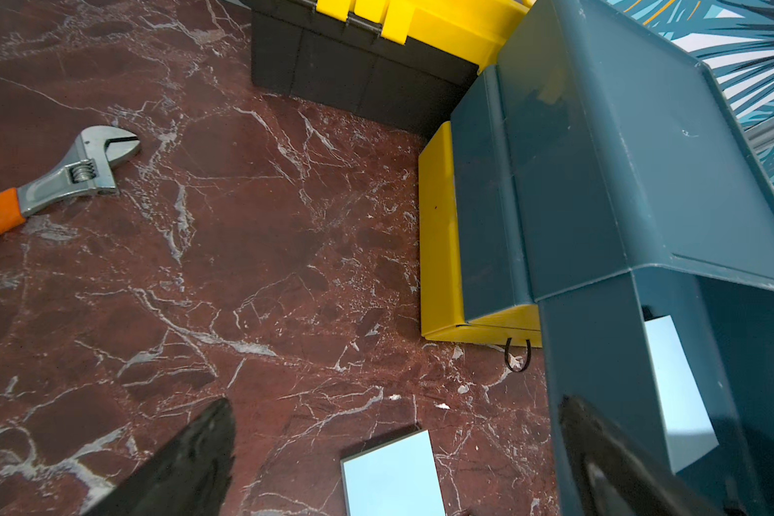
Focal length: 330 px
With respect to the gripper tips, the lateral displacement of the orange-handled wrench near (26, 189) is 11 in left.
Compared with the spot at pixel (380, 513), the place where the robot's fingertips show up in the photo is higher.
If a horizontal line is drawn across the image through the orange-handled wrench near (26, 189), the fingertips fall below it.
